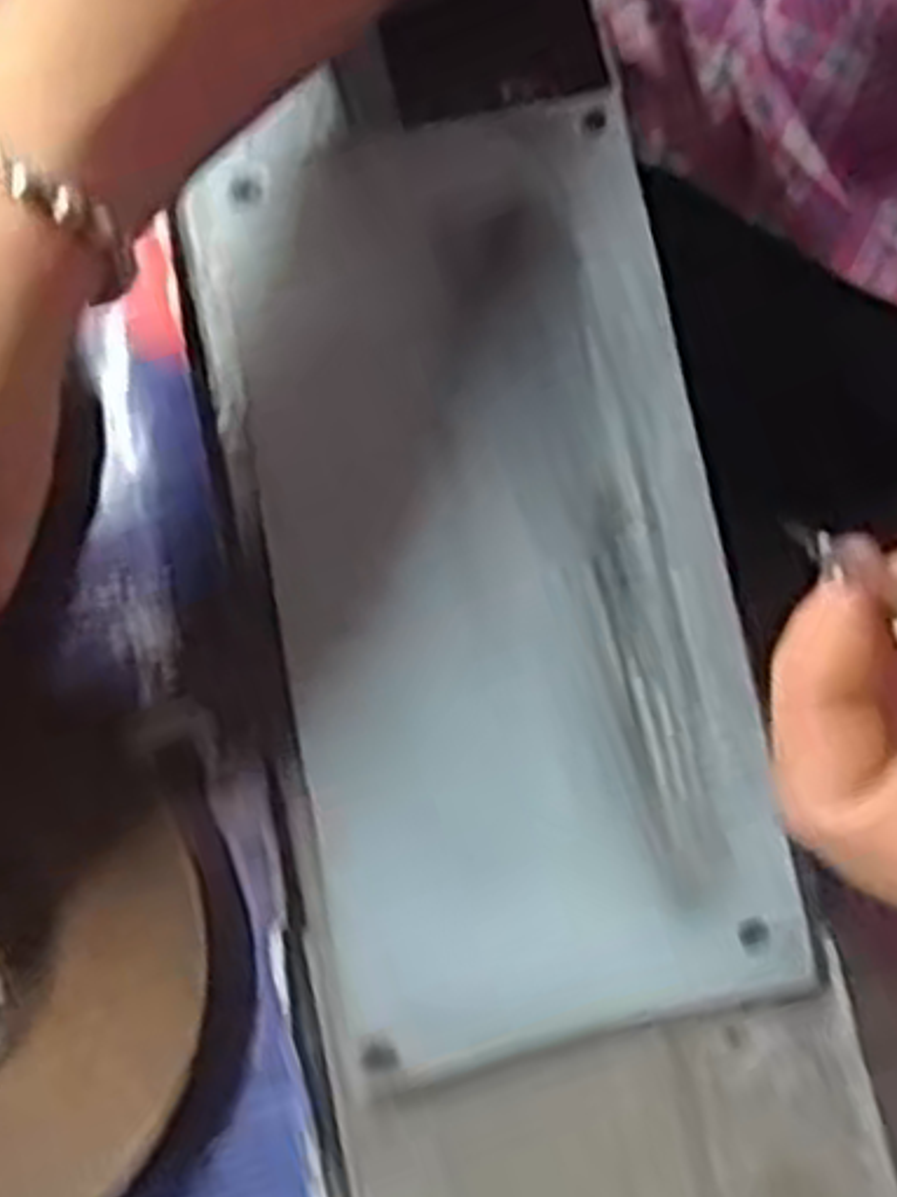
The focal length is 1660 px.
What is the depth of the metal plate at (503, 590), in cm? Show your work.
Opposite edges: (314, 87), (542, 1054)
Actual span ≈ 20.9 cm
Span in pixels = √((542 − 314)² + (1054 − 87)²) = 994 px
Depth = focal length × actual span ÷ span in pixels = 1660 × 20.9 ÷ 994 = 34.9 cm
